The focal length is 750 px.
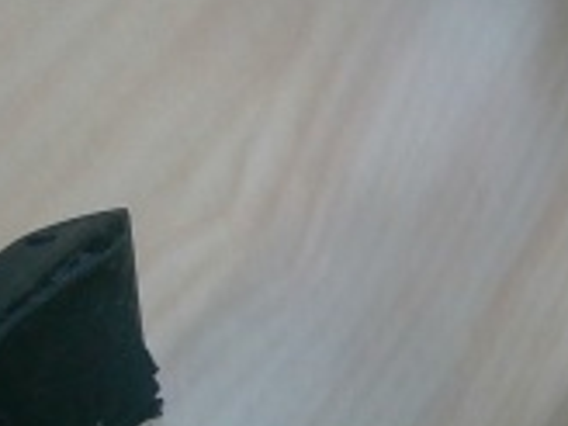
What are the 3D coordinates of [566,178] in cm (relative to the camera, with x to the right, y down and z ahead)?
(7.0, -0.9, 17.8)

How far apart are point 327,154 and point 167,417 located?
78 mm

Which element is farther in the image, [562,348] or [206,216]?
[206,216]

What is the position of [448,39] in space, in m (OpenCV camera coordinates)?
(0.046, -0.048, 0.206)

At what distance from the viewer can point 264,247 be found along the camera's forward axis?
7.82 inches

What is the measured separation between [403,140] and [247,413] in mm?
80

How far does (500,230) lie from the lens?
7.03 inches

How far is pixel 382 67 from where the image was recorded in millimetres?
210

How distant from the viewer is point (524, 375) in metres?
0.162

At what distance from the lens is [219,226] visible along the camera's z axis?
206 mm

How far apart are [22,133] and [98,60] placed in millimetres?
32

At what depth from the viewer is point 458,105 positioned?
7.74 inches

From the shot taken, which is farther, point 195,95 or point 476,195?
point 195,95

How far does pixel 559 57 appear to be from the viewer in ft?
0.631

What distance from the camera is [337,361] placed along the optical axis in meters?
0.179

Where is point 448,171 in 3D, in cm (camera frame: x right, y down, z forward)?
(4.3, -1.1, 19.0)

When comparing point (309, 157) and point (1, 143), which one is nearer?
point (309, 157)

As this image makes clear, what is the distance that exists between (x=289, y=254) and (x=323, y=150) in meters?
0.031

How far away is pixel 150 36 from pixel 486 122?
0.362 feet

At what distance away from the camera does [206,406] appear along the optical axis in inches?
7.32

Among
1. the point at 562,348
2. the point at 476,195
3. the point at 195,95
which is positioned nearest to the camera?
the point at 562,348

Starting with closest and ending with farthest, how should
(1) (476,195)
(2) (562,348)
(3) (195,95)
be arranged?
(2) (562,348) → (1) (476,195) → (3) (195,95)

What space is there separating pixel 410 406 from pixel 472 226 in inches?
1.82
